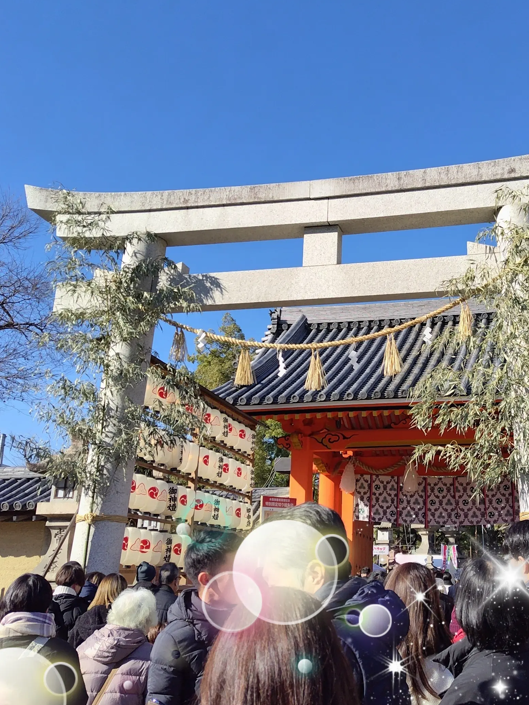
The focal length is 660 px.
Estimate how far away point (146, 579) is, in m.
4.496
